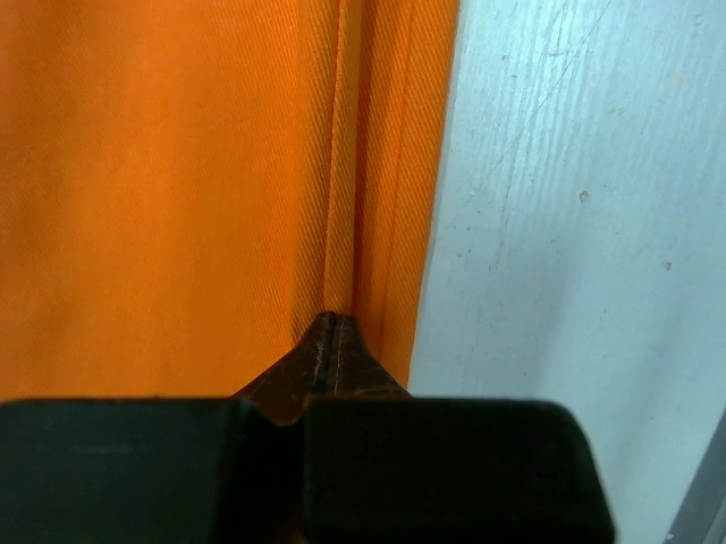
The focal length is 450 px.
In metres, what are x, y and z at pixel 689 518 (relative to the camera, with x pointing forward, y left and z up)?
(0.177, -0.135, -0.097)

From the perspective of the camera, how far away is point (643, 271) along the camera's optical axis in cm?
14.9

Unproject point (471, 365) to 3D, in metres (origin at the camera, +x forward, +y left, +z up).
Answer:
(0.167, -0.044, -0.033)

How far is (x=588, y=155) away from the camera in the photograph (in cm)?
14.0

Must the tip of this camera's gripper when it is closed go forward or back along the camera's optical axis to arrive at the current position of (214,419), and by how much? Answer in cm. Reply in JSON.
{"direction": "back", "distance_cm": 11.5}

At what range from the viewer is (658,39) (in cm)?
12.8

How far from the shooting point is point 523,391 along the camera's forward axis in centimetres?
16.8

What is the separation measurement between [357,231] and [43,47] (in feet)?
0.394

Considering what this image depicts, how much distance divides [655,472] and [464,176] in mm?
138

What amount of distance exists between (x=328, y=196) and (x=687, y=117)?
112 millimetres

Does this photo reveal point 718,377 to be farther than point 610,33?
Yes

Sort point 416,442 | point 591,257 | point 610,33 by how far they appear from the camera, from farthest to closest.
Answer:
point 591,257
point 610,33
point 416,442

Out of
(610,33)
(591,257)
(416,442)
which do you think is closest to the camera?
(416,442)

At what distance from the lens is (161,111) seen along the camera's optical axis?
0.482ft

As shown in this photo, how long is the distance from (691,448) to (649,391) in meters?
0.030

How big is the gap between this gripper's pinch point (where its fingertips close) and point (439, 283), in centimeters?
3.9

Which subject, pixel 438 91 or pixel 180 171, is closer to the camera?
pixel 438 91

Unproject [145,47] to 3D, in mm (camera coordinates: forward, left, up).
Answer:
(142, 67, 74)

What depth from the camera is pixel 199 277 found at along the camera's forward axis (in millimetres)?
161

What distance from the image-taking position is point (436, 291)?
0.523 feet

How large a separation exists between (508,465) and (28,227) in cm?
18.9

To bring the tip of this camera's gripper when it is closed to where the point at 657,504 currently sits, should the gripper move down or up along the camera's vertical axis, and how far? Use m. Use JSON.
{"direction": "down", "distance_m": 0.075}

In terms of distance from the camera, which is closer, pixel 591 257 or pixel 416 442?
pixel 416 442

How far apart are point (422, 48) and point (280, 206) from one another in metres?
0.064

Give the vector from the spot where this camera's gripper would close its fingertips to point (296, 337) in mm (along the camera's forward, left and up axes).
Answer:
(1, 14, -4)

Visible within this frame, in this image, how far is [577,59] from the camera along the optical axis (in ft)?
0.435

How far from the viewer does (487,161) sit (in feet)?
0.473
